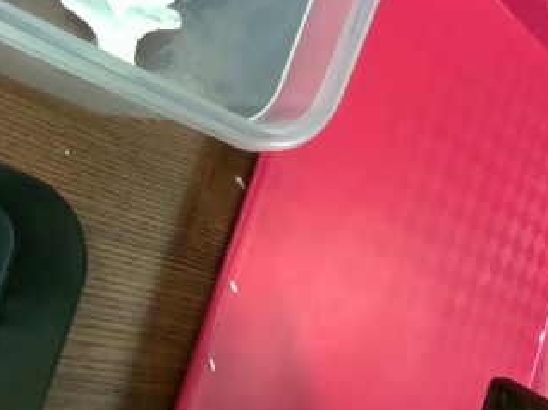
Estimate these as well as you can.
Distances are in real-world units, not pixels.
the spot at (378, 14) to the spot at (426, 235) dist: 118 mm.
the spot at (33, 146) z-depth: 178 mm.
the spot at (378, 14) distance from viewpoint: 270 mm.
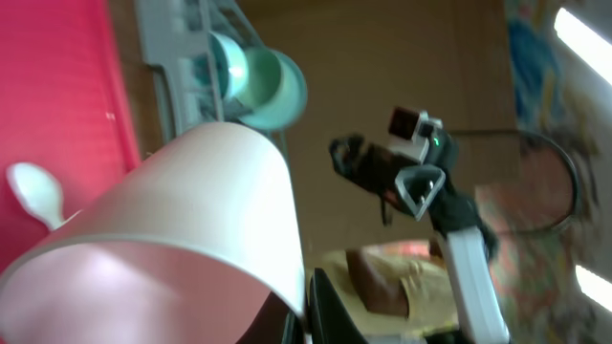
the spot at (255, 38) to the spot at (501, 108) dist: 740 mm.
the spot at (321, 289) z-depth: 76 mm.
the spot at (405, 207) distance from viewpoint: 371 mm.
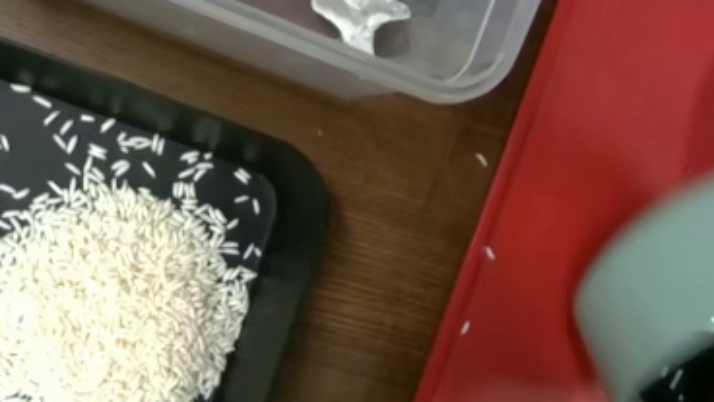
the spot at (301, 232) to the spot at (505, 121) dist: 104 mm.
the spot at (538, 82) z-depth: 282 mm.
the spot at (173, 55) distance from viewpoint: 237 mm.
